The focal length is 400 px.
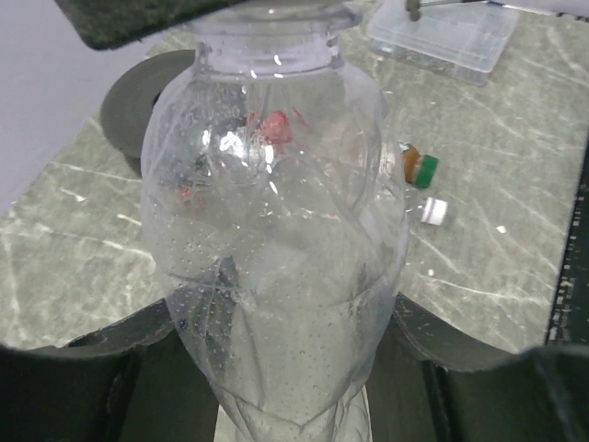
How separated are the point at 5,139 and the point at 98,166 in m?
0.117

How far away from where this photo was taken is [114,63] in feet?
2.186

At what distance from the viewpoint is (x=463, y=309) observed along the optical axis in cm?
43.5

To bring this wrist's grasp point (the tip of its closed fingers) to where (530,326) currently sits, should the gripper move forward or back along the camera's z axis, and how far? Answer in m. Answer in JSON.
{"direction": "forward", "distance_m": 0.268}

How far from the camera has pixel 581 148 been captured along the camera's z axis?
0.513 meters

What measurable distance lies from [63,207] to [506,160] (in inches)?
24.16

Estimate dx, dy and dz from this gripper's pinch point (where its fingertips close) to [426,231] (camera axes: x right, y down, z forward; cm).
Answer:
(16.2, -0.5, 33.6)

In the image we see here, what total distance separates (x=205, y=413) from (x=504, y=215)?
0.477 meters

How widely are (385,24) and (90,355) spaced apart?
2.225 feet

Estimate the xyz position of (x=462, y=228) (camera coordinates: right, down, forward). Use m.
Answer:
(0.208, 0.010, 0.481)

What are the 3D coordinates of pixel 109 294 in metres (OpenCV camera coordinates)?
(-0.228, 0.090, 0.499)

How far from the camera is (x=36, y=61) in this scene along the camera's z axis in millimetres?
557

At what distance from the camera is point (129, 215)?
552 millimetres

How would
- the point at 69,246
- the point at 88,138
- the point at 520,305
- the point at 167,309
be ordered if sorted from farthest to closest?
the point at 88,138 > the point at 69,246 > the point at 520,305 > the point at 167,309

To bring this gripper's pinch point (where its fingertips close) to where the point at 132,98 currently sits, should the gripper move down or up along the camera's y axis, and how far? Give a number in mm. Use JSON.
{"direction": "up", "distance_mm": 188}

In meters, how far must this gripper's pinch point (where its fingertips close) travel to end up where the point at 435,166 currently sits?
0.387

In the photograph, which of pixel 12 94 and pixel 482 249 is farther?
pixel 12 94

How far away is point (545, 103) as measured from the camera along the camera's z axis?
55.5 centimetres

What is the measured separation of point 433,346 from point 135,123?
1.789 ft

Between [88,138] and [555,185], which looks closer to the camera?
[555,185]

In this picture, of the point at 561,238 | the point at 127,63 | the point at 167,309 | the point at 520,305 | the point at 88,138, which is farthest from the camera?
the point at 127,63

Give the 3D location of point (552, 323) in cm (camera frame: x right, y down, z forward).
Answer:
(28.1, 11.2, 41.5)

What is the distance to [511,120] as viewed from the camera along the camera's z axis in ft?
1.797

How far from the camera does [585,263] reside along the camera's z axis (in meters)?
0.439

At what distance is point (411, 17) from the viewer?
60.5 cm

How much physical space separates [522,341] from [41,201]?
0.647 meters
